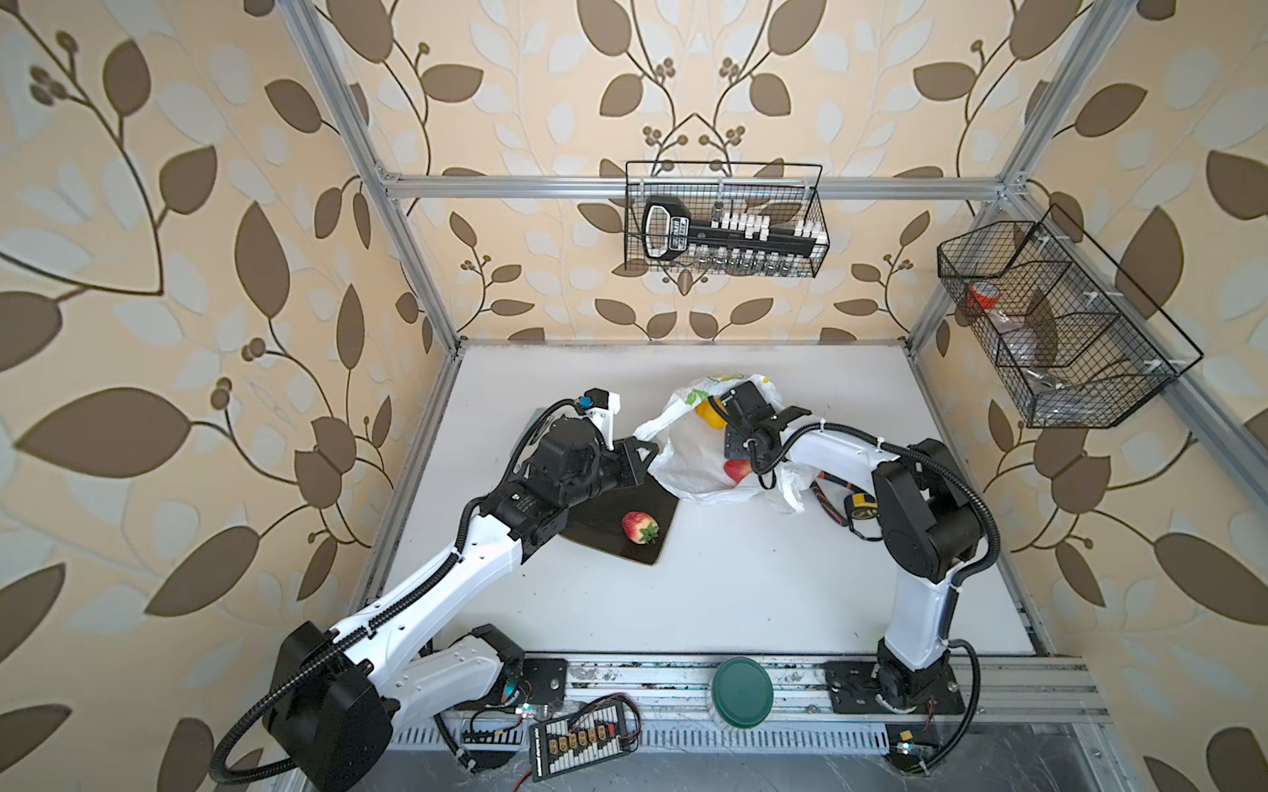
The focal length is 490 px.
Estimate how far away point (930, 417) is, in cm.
108.8
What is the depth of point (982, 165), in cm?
92.0
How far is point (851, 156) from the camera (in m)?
0.903
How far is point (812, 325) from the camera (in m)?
1.218
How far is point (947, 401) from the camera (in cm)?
116.7
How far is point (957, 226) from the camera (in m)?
1.016
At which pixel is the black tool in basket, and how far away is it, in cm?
(668, 232), 86.2 cm
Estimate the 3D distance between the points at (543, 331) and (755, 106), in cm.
69.8
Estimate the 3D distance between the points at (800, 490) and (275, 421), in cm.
78.6
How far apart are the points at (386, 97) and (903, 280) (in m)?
1.101
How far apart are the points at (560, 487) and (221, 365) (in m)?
0.464
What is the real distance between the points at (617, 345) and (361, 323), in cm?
55.5
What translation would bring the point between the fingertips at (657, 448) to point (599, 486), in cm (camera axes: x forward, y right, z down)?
-11.6, -7.9, 3.7
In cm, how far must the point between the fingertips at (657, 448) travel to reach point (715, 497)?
17.6
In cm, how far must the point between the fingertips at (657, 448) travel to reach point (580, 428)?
20.1
